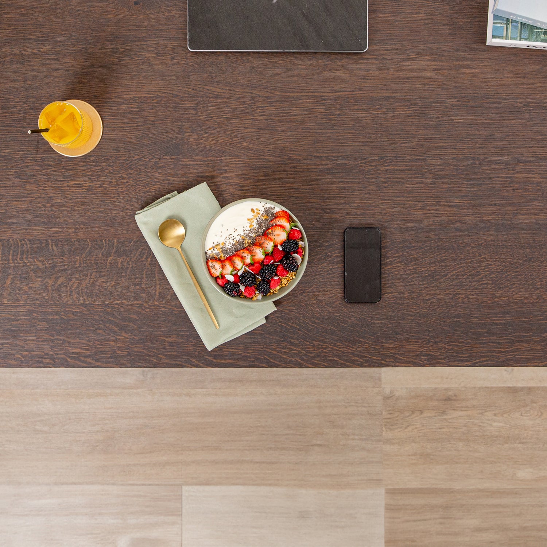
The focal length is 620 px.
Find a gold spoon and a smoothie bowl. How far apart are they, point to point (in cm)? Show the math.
Gold spoon: at (175, 241), depth ≈ 114.3 cm
Smoothie bowl: at (255, 250), depth ≈ 108.8 cm
Difference across the image ≈ 15.0 cm
Depth difference = 114.3 - 108.8 = 5.5 cm
Total distance = √(difference across the image² + depth difference²) = √(15.0² + 5.5²) = 16.0 cm
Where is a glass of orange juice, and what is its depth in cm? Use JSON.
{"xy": [65, 124], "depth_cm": 113.4}
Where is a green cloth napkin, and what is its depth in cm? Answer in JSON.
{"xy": [178, 272], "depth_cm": 114.8}
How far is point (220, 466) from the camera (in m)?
1.191
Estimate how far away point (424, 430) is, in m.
1.188
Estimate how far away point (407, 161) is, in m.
1.161
